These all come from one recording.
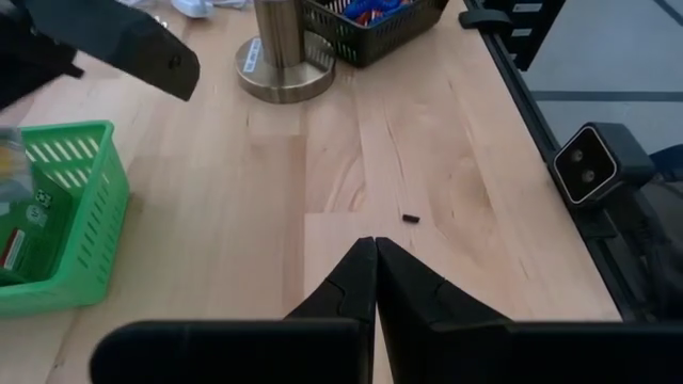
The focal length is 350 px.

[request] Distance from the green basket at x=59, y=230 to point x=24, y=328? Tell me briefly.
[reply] Close to 64 millimeters.
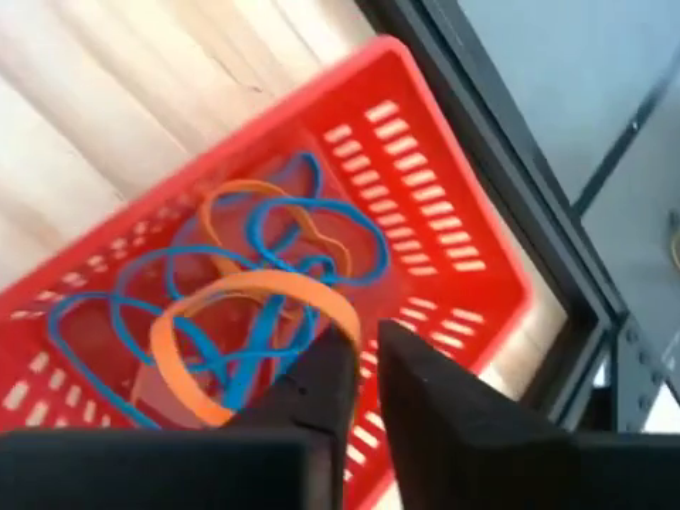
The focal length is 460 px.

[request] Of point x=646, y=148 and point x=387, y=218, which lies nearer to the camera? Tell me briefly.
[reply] Point x=387, y=218 is in front.
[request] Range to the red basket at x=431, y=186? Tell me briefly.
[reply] 174 millimeters from the camera.
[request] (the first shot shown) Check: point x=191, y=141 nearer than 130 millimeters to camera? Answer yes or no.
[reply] no
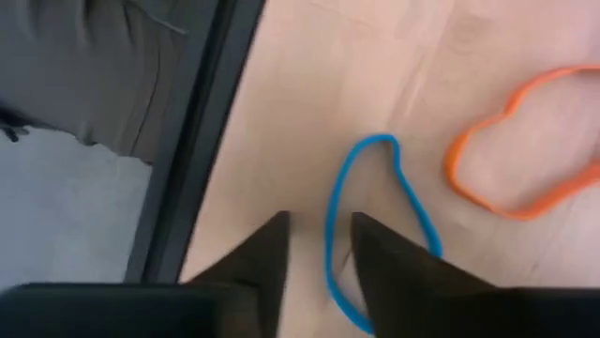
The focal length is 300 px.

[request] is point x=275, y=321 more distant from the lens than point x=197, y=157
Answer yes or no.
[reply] no
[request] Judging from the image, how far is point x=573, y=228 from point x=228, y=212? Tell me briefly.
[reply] 126 millimeters or so.
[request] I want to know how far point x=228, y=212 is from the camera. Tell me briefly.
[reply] Roughly 111 millimeters from the viewpoint.
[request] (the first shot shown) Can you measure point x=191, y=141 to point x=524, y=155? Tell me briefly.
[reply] About 280 millimeters.
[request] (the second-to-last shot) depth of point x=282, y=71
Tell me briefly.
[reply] I'd estimate 190 millimeters.
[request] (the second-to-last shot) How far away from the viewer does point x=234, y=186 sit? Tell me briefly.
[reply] It's about 167 millimeters away.
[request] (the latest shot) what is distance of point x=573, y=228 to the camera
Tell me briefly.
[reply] Around 110 millimeters.
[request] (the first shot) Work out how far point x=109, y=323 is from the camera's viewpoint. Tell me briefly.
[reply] I'd say 205 millimeters.
